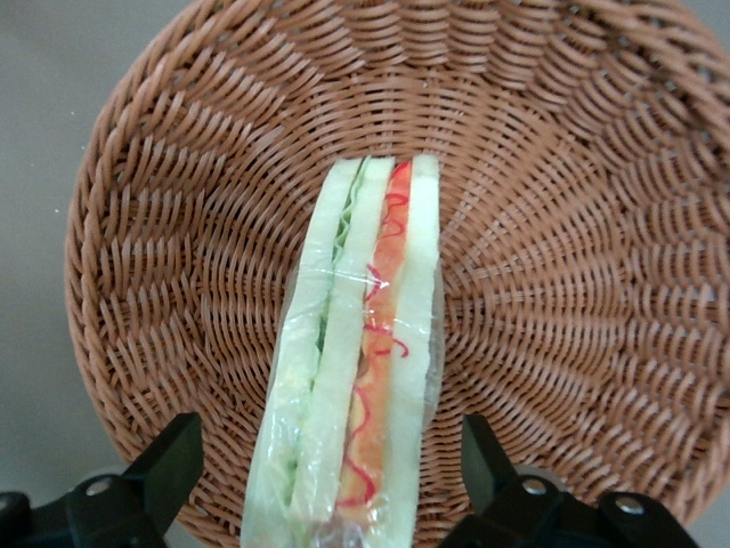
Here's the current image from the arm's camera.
Now determine: the sandwich at (359, 365) or the point at (580, 331), which is farther from the camera? Answer in a sentence.
The point at (580, 331) sits farther back.
Distance, the point at (2, 288) to the point at (623, 72) (centimetres)? Round it. Tell me briefly.
33 cm
Where along the depth axis is the point at (623, 72), counting from the camera (centimetres)? Round it. Tell me briefly.
Roughly 16 cm from the viewpoint.
